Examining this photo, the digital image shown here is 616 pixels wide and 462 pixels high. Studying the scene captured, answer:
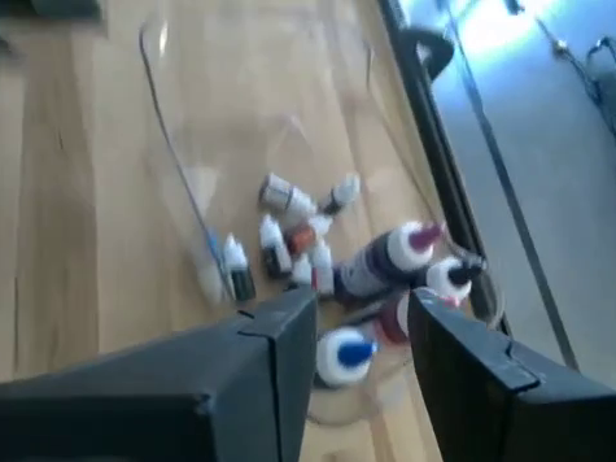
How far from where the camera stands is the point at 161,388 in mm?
48

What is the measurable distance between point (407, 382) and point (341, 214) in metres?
0.152

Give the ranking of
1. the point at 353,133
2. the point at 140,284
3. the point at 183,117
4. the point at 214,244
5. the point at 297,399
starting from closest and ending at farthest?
the point at 297,399
the point at 140,284
the point at 214,244
the point at 183,117
the point at 353,133

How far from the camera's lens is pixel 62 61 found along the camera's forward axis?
0.323m

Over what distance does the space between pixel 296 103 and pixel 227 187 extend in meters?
0.121

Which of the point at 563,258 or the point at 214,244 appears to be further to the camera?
the point at 563,258

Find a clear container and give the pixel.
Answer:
(333, 258)

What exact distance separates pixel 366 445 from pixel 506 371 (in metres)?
0.279

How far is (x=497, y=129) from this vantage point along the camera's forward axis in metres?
1.945

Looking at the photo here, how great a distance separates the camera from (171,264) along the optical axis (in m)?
0.298

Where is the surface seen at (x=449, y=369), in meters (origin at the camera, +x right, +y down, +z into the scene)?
(0.026, 0.026, 0.077)

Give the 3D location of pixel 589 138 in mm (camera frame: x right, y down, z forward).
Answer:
(1588, -524, 2274)

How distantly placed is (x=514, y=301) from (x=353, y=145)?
4.729 ft

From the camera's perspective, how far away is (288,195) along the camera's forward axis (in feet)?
1.142

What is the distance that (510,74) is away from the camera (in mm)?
2168

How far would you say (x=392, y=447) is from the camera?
31.2 cm

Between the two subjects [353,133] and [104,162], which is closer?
[104,162]

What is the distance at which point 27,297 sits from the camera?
25.7cm
